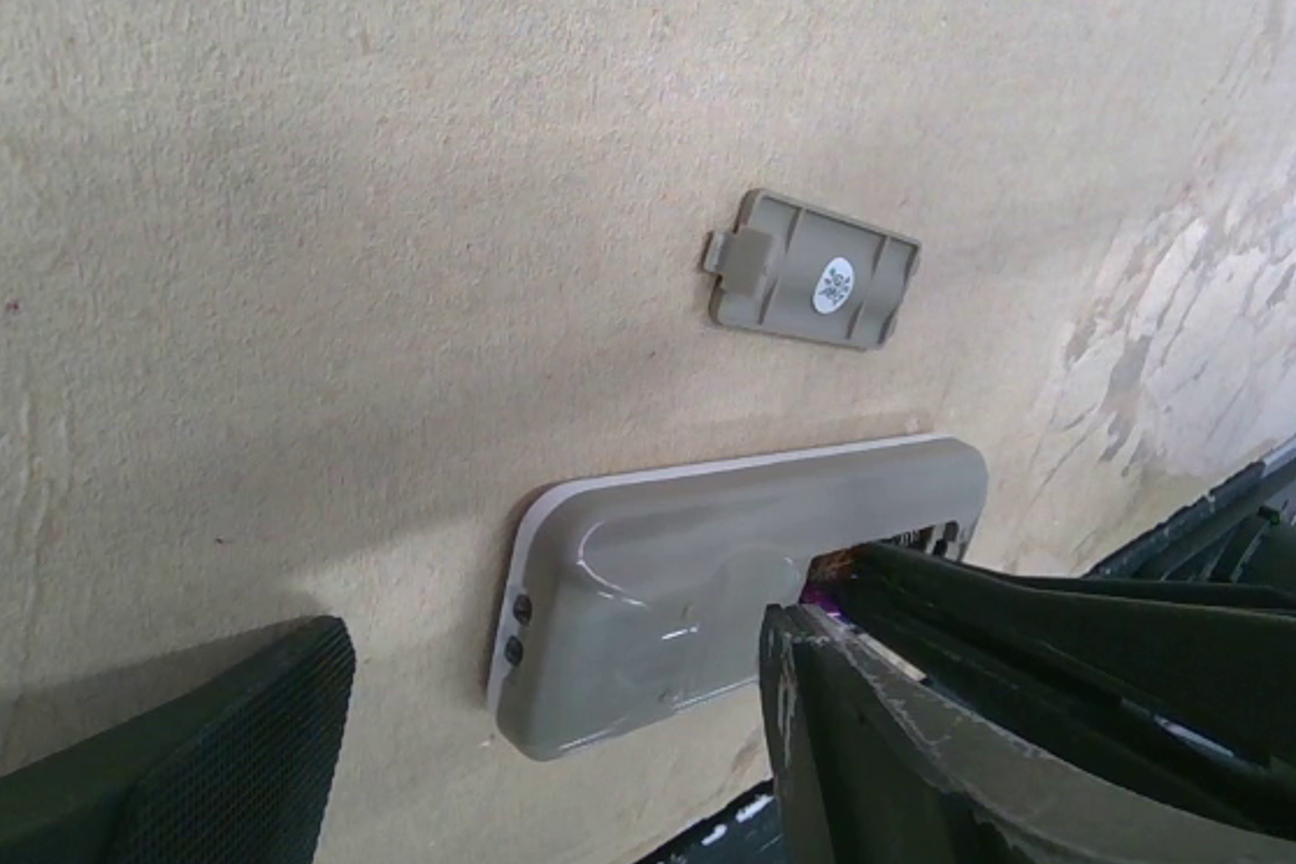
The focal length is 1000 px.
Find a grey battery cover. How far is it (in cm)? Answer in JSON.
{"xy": [811, 268], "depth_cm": 18.6}
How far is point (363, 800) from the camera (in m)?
0.17
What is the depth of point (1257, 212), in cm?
33.7
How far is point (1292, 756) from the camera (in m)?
0.12
